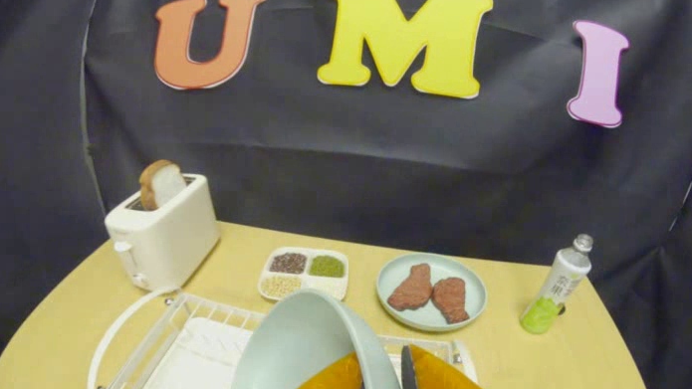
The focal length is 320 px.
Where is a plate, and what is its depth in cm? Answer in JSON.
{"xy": [422, 317], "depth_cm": 49.8}
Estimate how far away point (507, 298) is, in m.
0.56
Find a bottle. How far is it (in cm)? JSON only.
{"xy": [573, 266], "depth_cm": 40.2}
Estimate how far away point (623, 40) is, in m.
0.47
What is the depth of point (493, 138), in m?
0.65
